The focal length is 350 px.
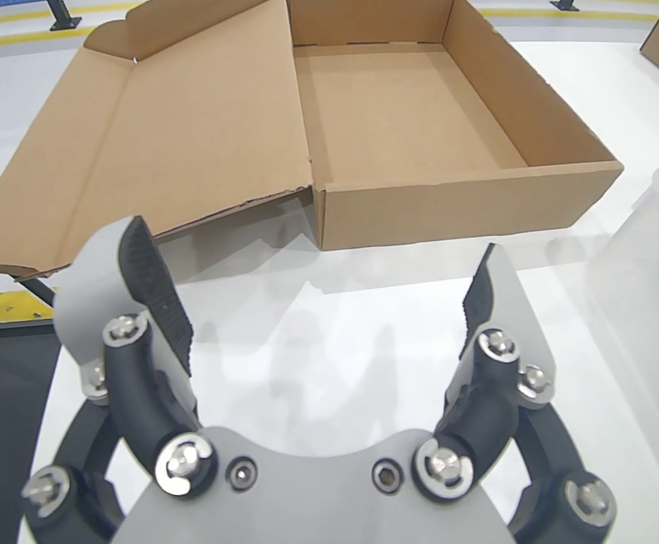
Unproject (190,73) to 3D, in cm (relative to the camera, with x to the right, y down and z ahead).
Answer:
(-15.1, -21.5, 34.5)

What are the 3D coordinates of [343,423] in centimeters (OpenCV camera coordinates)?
(0.8, 8.8, 21.4)

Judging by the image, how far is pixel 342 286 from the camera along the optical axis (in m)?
0.259

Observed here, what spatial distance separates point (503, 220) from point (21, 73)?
2.110 meters

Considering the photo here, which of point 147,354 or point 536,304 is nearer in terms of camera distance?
point 147,354

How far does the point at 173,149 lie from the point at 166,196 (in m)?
0.061

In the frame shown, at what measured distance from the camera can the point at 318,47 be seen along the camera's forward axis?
422 millimetres

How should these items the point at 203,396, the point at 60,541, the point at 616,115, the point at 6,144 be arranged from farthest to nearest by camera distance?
the point at 6,144 → the point at 616,115 → the point at 203,396 → the point at 60,541

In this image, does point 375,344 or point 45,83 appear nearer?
point 375,344

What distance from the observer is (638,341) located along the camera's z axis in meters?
0.237

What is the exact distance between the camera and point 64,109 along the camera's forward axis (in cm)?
32.5

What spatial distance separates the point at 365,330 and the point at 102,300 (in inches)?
7.10

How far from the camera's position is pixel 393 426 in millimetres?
215

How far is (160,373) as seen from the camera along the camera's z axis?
85mm

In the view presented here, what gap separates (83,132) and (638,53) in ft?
2.417

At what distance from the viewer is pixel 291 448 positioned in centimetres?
20.5

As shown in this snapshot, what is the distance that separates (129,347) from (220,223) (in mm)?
212

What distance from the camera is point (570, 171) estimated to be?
0.236m

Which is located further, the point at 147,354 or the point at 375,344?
the point at 375,344

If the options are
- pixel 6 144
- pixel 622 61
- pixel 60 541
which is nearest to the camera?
pixel 60 541

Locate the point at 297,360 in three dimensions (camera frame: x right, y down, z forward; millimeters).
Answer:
(-20, 56, 230)

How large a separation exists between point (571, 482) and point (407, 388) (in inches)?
6.06

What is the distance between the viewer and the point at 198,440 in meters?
0.066
